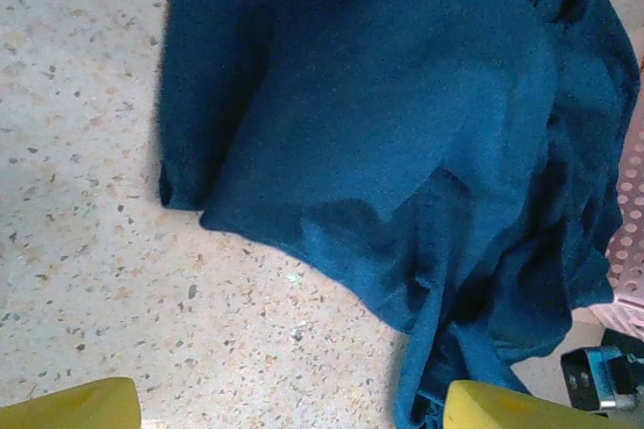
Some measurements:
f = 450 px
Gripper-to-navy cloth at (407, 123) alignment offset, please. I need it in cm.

right by 4 and up by 3

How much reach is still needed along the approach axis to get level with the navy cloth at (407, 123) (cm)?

10

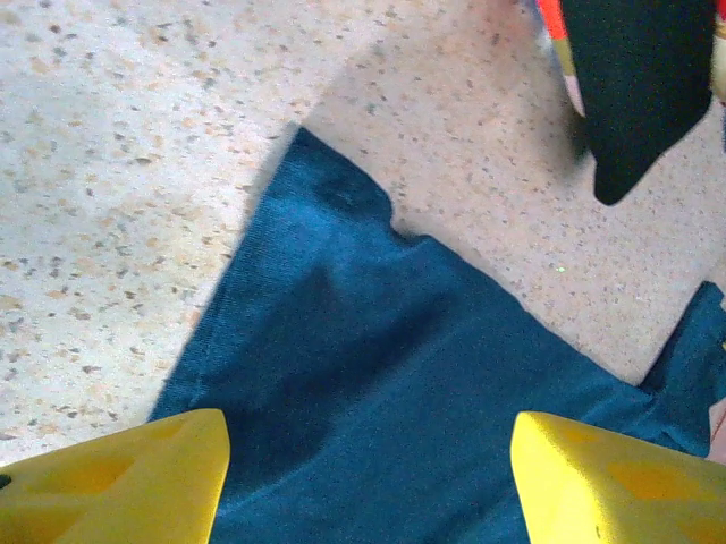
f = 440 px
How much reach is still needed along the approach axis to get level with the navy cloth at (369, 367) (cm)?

7

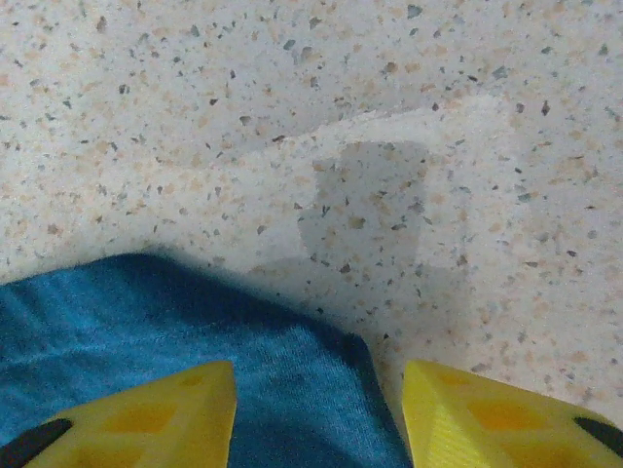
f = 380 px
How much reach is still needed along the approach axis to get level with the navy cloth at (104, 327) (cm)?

2

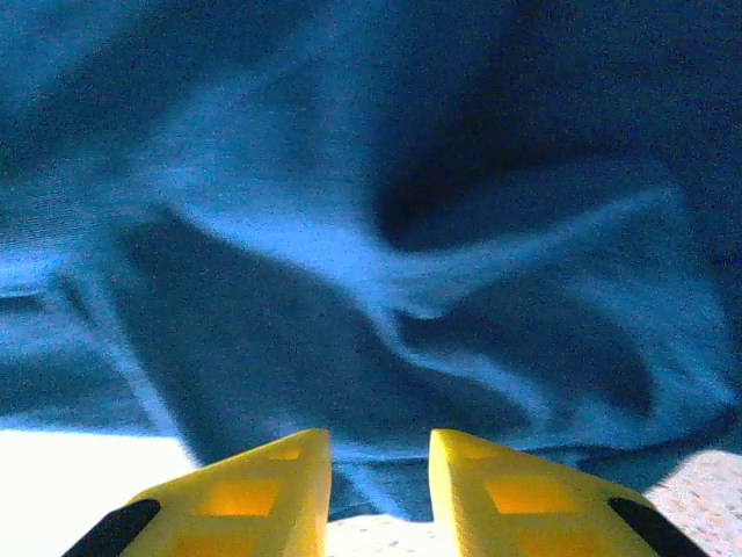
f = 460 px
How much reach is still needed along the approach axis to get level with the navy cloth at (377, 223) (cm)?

5

